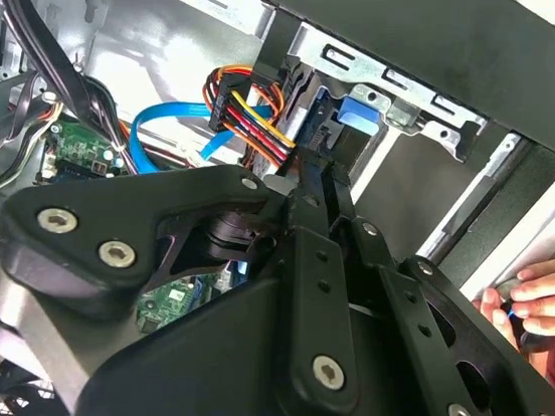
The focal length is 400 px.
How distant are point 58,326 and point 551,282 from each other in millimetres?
428

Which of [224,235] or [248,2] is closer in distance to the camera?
[224,235]

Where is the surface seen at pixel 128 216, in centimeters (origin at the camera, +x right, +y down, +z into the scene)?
(-2.9, 0.2, 7.8)

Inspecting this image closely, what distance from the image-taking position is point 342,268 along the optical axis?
91mm

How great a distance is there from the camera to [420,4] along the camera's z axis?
129 mm

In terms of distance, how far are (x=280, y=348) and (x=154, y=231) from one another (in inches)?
1.28

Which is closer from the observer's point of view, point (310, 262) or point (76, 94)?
point (310, 262)

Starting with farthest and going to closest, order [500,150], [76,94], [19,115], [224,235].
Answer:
[19,115] → [76,94] → [500,150] → [224,235]

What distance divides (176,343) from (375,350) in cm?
4.2

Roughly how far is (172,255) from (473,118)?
12.4 centimetres

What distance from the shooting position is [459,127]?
0.15 meters

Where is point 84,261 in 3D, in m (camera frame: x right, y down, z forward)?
(-0.031, 0.009, 0.065)

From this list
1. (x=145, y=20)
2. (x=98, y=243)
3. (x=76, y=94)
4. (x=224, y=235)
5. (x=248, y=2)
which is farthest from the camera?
(x=145, y=20)

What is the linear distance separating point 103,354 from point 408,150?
0.829 ft

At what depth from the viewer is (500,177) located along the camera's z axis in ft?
0.54

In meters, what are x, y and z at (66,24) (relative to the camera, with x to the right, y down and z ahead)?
(-0.124, -0.108, 0.234)

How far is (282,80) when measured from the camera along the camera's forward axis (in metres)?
0.24

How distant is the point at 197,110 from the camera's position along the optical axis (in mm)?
200

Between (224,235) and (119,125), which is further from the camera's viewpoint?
(119,125)

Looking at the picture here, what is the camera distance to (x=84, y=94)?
0.20m

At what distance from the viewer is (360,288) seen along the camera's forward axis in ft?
0.35

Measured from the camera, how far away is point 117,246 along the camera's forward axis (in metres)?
0.07
